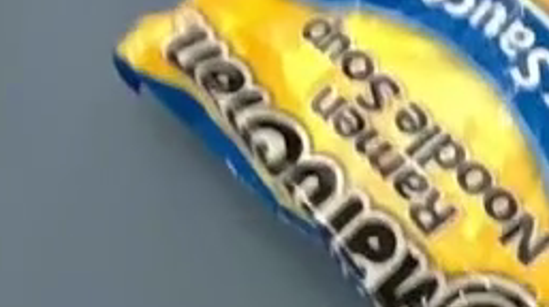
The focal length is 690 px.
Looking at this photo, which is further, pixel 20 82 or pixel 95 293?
pixel 20 82

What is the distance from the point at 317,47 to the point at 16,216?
0.084 metres

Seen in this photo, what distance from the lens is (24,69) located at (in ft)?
0.651

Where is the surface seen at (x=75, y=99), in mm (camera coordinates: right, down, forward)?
(-48, -13, 191)

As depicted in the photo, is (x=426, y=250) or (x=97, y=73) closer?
(x=426, y=250)

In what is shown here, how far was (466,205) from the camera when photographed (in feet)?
0.402

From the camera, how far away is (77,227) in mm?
174

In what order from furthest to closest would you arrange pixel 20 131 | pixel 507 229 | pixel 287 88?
pixel 20 131 > pixel 287 88 > pixel 507 229

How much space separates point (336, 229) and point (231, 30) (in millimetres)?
49

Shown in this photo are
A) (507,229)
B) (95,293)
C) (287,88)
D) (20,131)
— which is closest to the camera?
(507,229)

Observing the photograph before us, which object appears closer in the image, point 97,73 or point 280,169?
point 280,169

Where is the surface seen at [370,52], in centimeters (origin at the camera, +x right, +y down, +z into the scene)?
(1.9, -2.0, 14.0)

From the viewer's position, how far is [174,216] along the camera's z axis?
0.170 m

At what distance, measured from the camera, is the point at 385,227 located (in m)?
0.125

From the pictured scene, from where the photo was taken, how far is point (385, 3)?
144 mm

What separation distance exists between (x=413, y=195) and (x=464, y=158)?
0.039ft

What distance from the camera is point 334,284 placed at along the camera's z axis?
0.508ft

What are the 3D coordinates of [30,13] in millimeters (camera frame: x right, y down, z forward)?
(-62, -36, 207)

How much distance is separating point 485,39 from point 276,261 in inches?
2.67

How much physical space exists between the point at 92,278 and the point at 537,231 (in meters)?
0.101

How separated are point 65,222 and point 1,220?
0.015 m

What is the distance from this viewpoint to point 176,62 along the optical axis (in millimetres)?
151

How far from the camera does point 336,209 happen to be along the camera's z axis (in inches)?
5.07
